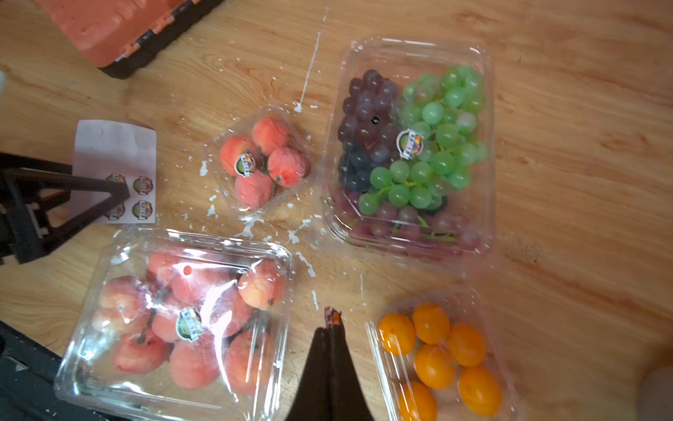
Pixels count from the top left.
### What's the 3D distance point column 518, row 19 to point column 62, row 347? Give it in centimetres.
68.3

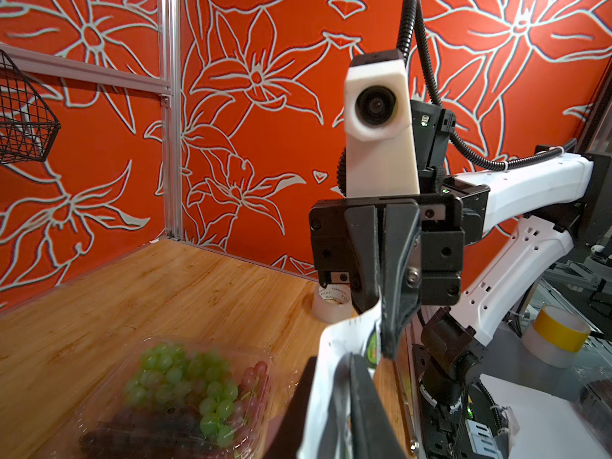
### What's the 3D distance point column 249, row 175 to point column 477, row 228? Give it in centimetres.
66.5

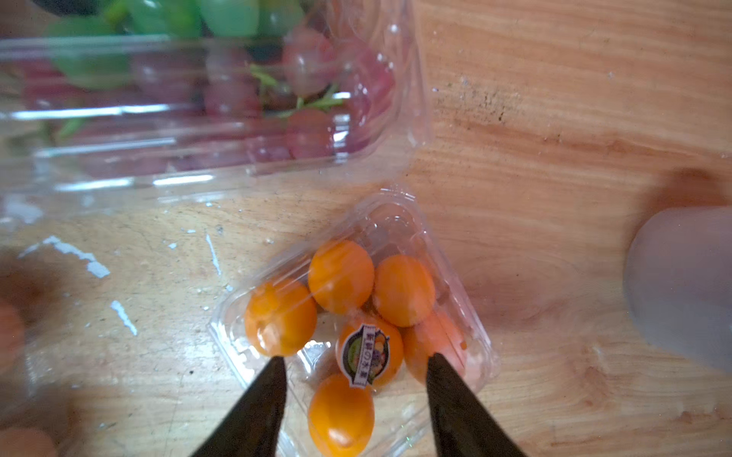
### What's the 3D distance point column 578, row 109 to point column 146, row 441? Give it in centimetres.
31.4

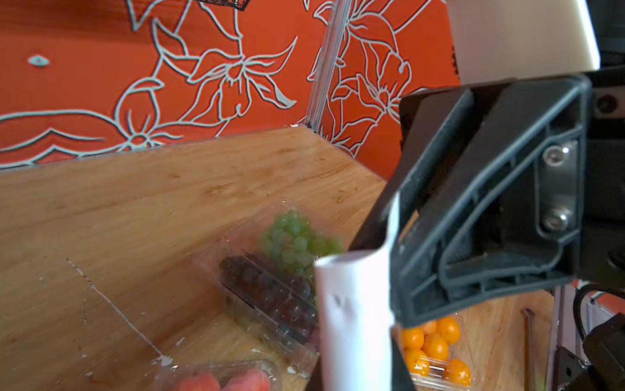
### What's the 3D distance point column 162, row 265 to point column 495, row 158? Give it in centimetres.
41.5

